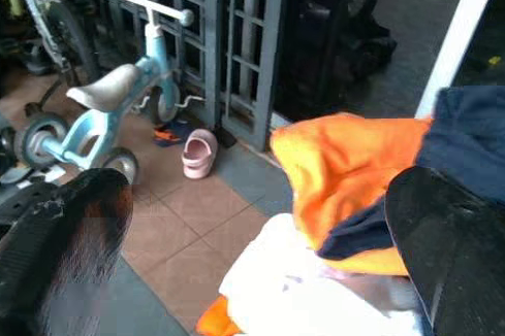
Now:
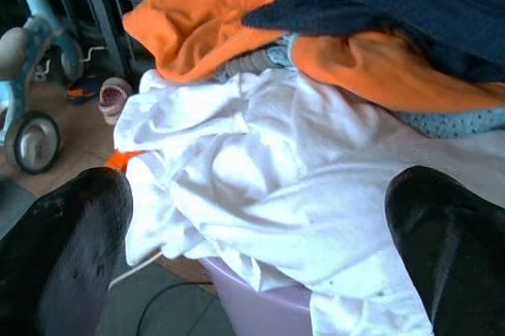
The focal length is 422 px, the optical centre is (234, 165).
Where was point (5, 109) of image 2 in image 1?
[96, 137]
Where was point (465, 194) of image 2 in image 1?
on the gripper
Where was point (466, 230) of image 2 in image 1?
on the gripper
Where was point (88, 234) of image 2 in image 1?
on the gripper
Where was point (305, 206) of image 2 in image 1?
out of view
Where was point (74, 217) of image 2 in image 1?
on the gripper
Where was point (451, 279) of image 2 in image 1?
on the gripper
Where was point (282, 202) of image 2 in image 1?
out of view
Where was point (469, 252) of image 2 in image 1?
on the gripper
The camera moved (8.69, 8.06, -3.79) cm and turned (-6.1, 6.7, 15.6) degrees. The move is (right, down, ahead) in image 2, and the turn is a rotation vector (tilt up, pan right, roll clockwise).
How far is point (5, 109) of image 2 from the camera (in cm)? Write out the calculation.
Match in image 1: (96, 137)
Lens distortion: small
Corrected for the turn = (96, 137) rotated by (6.1, -6.7, -15.6) degrees = (29, 137)
Disparity in y = 137 − 109 = 28 px
Pixels from centre = 137 − 165 = -28 px
Depth = (focal length × move down − pixels from centre × move ahead) / disparity = (422 × 8.06 − (-28) × (-3.79)) / 28 = (3401.32 − 106.12) / 28 = 3295.2 / 28 = 117.7 cm
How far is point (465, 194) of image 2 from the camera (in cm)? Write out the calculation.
Match in image 1: it moves with the camera, so can't triangulate
Estimated depth ≈ 8.1 cm
